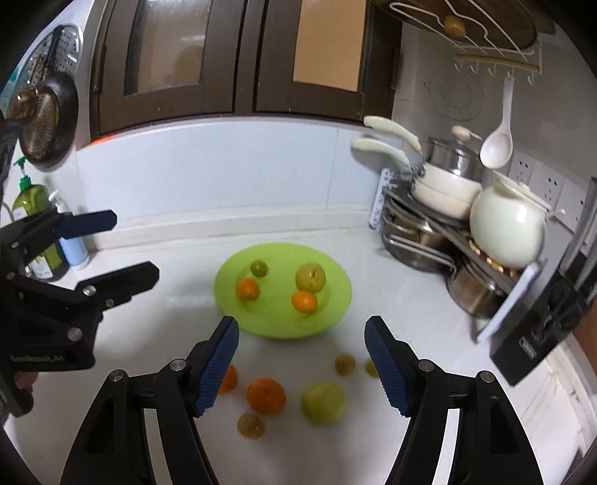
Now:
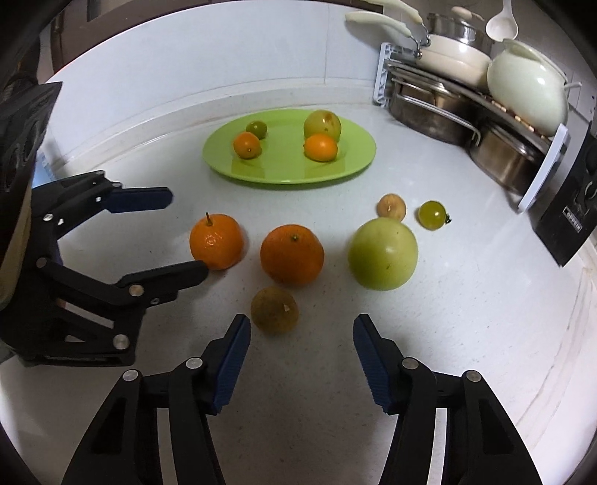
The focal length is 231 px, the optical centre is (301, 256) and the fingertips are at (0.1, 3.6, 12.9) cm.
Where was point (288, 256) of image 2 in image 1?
[262, 401]
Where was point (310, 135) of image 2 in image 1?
[298, 288]
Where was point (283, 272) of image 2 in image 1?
[258, 407]
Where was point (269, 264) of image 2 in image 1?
[250, 402]
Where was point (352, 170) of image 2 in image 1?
[326, 324]
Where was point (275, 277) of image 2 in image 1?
[254, 408]
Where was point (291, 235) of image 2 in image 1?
[265, 389]
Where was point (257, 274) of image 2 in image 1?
[242, 402]
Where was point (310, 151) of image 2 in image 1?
[296, 304]
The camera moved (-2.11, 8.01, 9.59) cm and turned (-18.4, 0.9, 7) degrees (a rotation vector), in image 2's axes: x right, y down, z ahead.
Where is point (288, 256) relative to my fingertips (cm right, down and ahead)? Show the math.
Same point in image 1: (262, 401)
Lens distortion: too large to triangulate
Estimated depth ≈ 13.7 cm
Right of the camera = (x - centre x) · depth / focal length = (288 - 301) · 13.7 / 231 = -0.8 cm
Down from the camera = (y - centre y) · depth / focal length = (256 - 256) · 13.7 / 231 = 0.0 cm
From the fingertips = (right, down, depth) - fingertips = (-0.8, 0.0, 13.7) - (0.1, 3.6, 12.9) = (-0.9, -3.6, 0.8) cm
Between the fingers? no
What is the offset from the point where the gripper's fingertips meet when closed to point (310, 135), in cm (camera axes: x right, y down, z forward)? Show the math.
Same point in image 1: (298, 288)
Lens distortion: too large to triangulate
Estimated depth ≈ 25.5 cm
Right of the camera ≈ 1.1 cm
Down from the camera ≈ -14.9 cm
From the fingertips = (right, down, depth) - fingertips = (1.1, -14.9, 25.5) - (0.1, 3.6, 12.9) = (1.0, -18.5, 12.6) cm
Between the fingers? no
